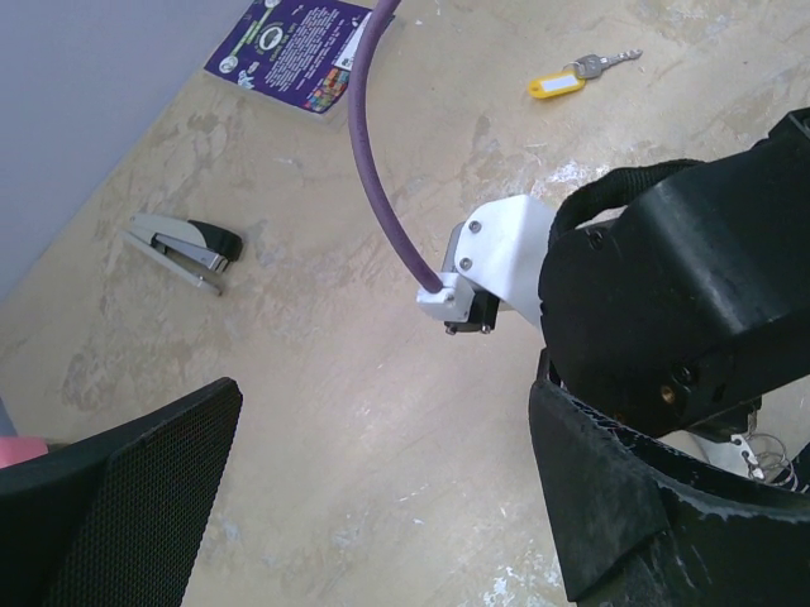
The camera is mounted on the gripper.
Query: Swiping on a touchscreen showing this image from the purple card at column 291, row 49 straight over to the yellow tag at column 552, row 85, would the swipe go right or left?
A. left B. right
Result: B.
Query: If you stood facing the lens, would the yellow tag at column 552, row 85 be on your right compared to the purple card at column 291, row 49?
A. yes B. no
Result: B.
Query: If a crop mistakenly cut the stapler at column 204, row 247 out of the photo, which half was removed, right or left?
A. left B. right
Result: A.
